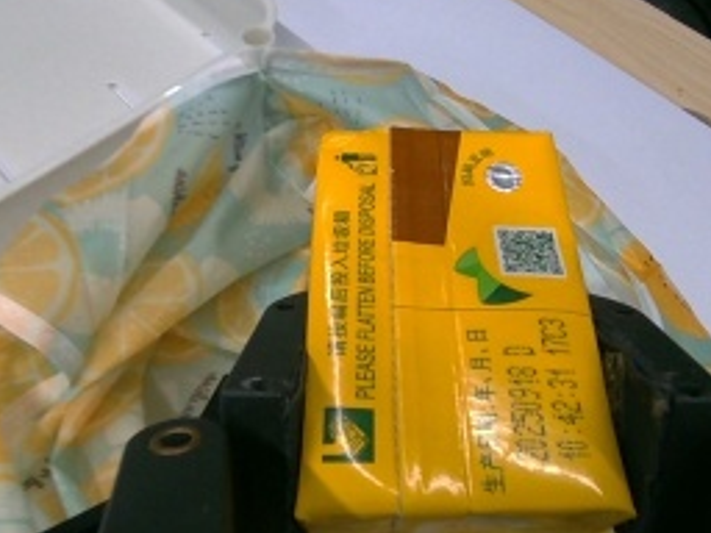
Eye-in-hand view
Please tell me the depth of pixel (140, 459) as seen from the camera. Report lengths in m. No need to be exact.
0.06 m
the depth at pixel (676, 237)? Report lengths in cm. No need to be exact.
26 cm
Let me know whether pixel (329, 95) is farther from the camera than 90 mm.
yes
